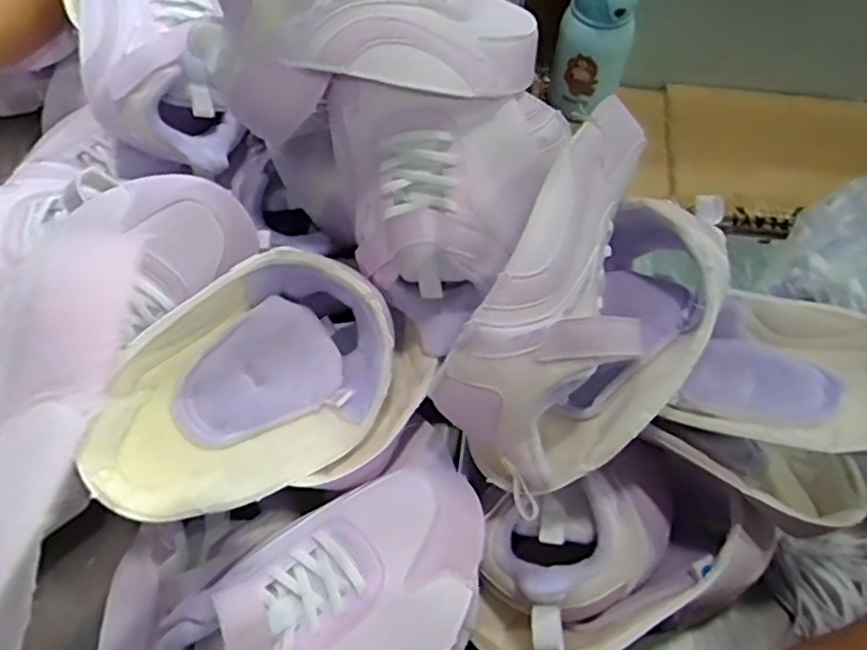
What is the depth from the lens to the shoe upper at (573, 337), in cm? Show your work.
Edges: (643, 135), (471, 448)
Real size across the view ≈ 22.3 cm
Size in pixels = √((643 - 471)² + (448 - 135)²) = 357 px
Focal length ≈ 660 px
Depth = focal length × real size / size in pixels = 660 × 22.3 / 357 = 41.2 cm
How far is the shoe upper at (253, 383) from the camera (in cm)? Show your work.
Edges: (92, 497), (381, 294)
Real size across the view ≈ 24.8 cm
Size in pixels = √((381 - 92)² + (497 - 294)²) = 353 px
Depth = focal length × real size / size in pixels = 660 × 24.8 / 353 = 46.4 cm
